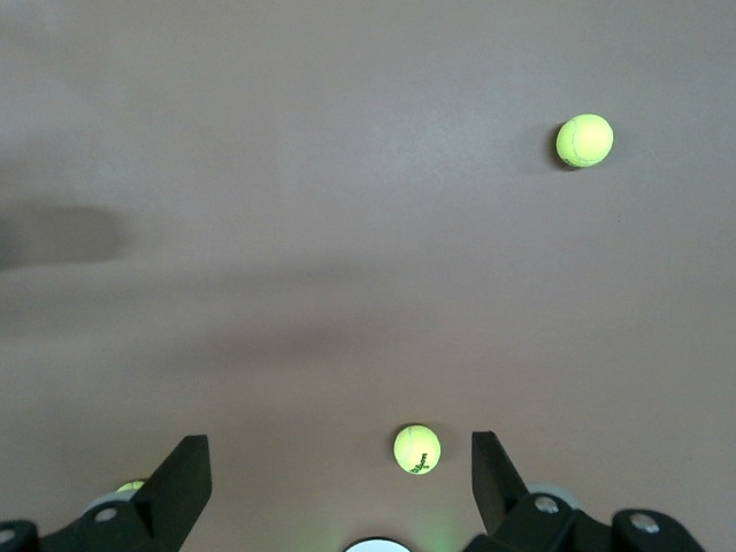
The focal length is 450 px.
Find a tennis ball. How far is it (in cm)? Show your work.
Pixel: (415, 449)
Edges: (416, 424), (416, 474)
Span in the image = 474 - 424 = 50 px
Actual span ~ 6.9 cm
Distance = focal length * actual span / span in the image = 450 * 6.9 / 50 = 62.1 cm
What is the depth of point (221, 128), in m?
0.608
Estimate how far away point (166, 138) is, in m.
0.612
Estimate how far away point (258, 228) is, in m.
0.634
